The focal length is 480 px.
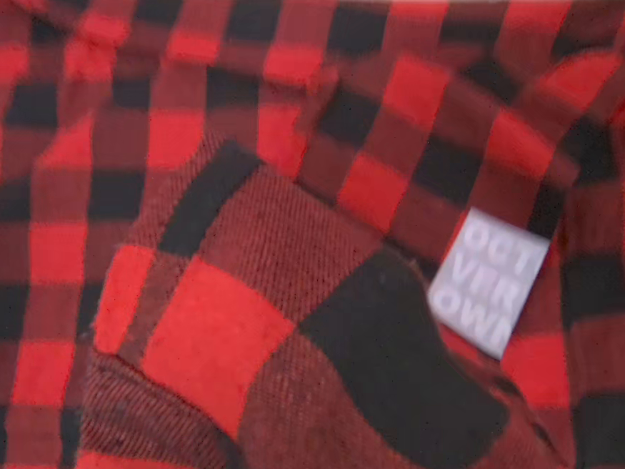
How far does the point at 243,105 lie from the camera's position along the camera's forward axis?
1.157 ft

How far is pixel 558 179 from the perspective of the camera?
11.73 inches

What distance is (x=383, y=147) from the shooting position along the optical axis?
0.322m

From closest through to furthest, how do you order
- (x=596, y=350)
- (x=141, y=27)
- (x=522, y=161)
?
(x=596, y=350)
(x=522, y=161)
(x=141, y=27)

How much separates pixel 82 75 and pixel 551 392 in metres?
0.387

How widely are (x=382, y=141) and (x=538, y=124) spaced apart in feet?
0.317

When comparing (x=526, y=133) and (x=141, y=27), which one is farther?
(x=141, y=27)

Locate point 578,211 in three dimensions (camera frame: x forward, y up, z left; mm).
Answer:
(295, 12, -161)

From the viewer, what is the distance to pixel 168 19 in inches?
15.00

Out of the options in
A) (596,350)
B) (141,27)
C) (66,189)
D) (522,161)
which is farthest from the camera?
(141,27)

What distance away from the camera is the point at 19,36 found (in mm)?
394

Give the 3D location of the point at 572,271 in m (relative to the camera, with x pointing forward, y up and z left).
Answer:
(0.289, -0.021, -0.155)

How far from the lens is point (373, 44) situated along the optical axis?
13.82 inches

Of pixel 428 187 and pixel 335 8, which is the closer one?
pixel 428 187

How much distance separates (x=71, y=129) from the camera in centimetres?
35.9

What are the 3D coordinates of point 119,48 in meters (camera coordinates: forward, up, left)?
(0.378, 0.134, 0.150)

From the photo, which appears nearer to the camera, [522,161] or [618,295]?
[618,295]

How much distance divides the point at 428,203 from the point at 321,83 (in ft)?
0.356

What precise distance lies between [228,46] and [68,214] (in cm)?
16.4

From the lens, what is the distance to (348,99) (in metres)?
0.332

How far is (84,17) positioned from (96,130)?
0.098 meters

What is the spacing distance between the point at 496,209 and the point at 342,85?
0.129m

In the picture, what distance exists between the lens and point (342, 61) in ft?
1.136
